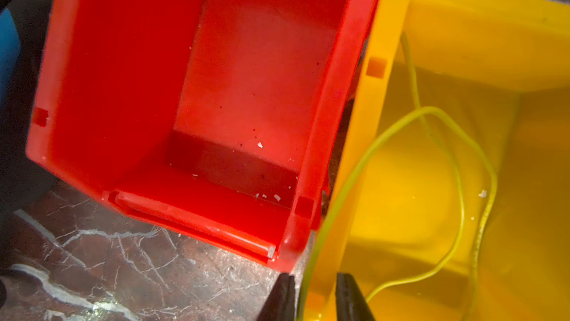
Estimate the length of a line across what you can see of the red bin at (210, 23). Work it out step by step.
Actual size: about 12.0 cm
Opposite edges: (51, 14), (345, 99)
Size in pixels = sqrt((345 - 51)^2 + (99 - 14)^2) = 306 px
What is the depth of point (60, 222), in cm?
18.9
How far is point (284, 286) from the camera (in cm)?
8.4
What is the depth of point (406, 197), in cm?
16.8
